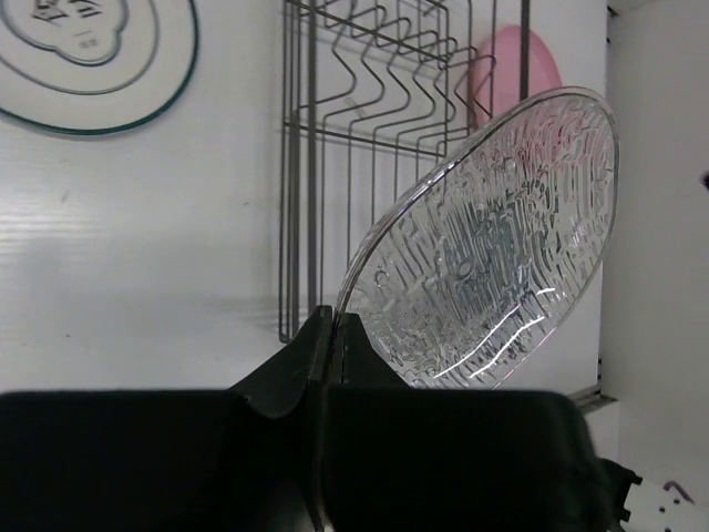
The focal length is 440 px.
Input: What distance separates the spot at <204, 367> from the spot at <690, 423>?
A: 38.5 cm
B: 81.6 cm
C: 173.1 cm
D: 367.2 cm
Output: B
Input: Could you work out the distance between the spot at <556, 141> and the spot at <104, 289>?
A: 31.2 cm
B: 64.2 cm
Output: A
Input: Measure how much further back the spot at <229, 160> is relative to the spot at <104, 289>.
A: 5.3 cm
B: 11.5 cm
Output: A
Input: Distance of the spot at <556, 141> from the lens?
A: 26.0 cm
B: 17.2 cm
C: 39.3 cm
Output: B
